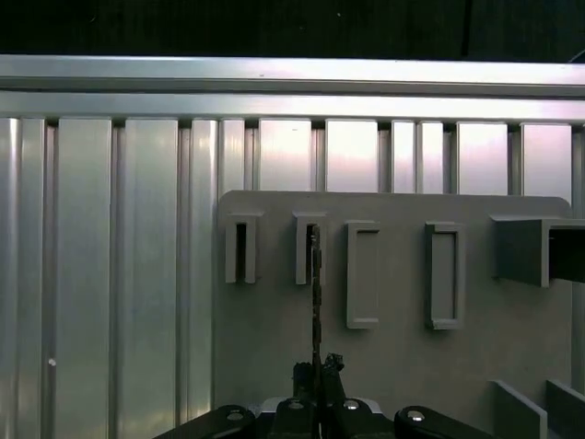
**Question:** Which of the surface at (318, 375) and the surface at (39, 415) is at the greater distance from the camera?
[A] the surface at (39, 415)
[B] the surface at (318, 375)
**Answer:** [A]

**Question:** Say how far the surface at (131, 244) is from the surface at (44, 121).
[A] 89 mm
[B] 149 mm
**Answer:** [A]

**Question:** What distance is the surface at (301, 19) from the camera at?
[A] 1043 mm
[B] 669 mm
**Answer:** [A]

